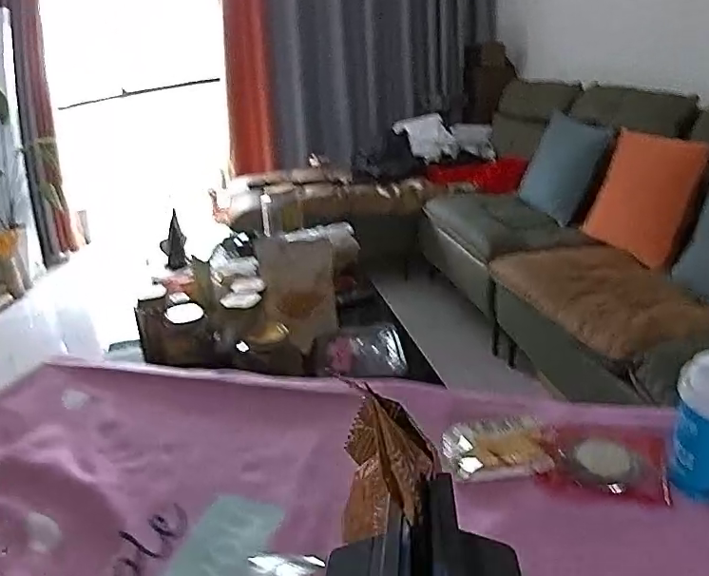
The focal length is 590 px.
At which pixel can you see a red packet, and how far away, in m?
[609, 462], 0.319 m

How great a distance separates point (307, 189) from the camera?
250.9 cm

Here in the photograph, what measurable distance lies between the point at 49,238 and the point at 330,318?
3072mm

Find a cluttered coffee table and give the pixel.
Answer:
(267,315)

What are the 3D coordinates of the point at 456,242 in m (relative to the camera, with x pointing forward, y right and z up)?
(2.113, 0.371, 0.167)

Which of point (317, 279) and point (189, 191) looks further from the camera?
point (189, 191)

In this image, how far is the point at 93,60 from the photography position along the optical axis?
11.808ft

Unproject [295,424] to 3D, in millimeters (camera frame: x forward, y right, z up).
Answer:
(395, -42, -93)

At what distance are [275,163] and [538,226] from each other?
7.386 ft

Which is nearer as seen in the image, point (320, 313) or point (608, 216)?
point (320, 313)

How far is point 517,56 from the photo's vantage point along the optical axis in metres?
3.500

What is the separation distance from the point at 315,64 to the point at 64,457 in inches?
144.46

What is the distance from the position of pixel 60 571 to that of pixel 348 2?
12.753 ft

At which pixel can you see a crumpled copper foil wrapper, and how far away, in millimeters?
(386, 448), 115 millimeters

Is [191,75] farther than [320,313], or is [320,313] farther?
[191,75]

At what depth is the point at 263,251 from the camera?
1.253m

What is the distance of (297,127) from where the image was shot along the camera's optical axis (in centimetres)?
374.7

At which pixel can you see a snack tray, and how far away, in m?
(495, 448), 0.338 m

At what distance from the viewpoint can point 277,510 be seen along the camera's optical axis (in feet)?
1.036

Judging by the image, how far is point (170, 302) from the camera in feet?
4.098

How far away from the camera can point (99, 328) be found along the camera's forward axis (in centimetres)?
257.9
